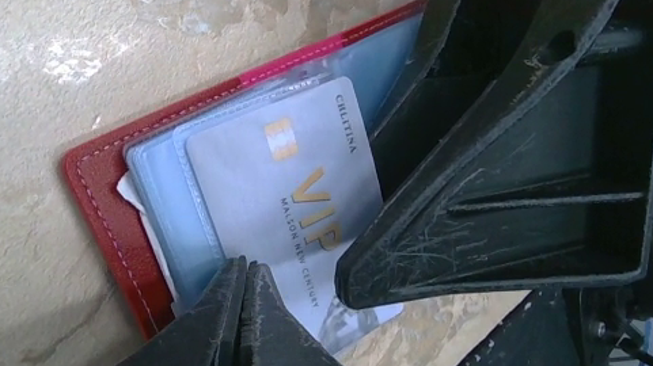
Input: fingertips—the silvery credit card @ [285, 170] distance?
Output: roughly 32 mm
